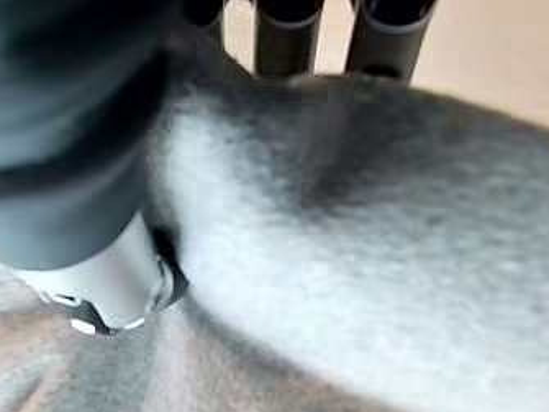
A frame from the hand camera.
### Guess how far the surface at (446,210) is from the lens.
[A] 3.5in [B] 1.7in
[A]

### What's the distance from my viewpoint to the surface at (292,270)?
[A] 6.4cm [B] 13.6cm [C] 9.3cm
[C]

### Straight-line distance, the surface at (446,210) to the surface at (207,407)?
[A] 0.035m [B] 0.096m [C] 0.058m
[C]

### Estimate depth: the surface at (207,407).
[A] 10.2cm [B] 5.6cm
[A]

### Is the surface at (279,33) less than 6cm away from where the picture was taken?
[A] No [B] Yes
[A]

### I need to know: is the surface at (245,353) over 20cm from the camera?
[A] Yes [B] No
[B]

